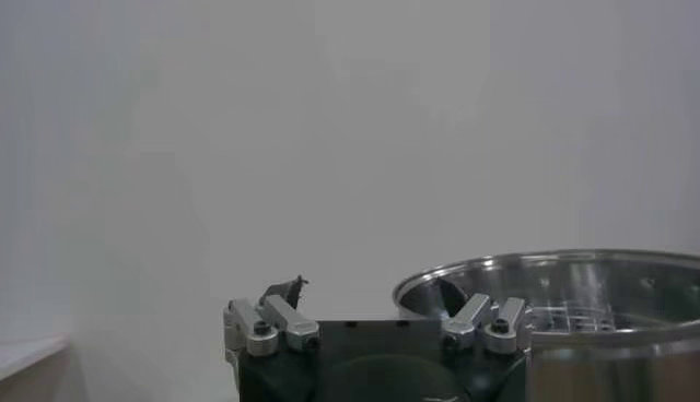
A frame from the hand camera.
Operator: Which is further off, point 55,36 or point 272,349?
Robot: Point 55,36.
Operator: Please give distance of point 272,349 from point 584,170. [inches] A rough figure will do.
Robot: 27 inches.
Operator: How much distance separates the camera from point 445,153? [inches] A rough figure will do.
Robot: 25 inches.
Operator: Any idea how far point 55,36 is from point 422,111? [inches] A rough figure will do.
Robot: 25 inches.
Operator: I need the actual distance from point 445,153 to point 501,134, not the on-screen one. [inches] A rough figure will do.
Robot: 4 inches.
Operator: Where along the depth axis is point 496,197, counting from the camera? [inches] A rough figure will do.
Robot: 26 inches.
